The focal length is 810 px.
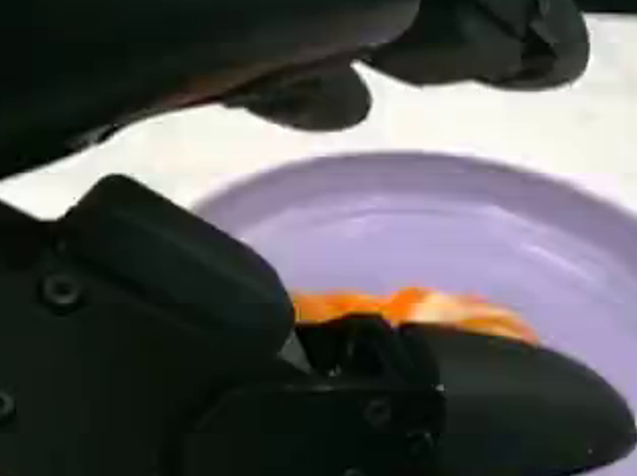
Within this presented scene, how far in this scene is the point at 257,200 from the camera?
314 millimetres

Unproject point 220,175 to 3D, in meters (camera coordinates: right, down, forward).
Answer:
(-0.041, -0.027, 0.359)

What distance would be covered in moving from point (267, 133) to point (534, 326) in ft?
0.56

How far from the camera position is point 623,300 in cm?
29.1

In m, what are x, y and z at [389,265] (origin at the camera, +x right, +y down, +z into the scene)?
(0.028, 0.011, 0.310)

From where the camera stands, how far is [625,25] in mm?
560

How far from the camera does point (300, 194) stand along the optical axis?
1.066 feet

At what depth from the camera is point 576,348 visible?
274 millimetres

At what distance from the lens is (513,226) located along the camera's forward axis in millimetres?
324

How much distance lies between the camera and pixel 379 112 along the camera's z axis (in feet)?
1.37

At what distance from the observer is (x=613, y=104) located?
450 mm

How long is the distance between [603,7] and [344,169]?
23.00 inches

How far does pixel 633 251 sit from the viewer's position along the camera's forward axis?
0.978 feet

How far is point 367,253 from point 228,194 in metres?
0.06

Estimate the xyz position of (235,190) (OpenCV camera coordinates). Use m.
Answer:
(-0.030, -0.018, 0.305)
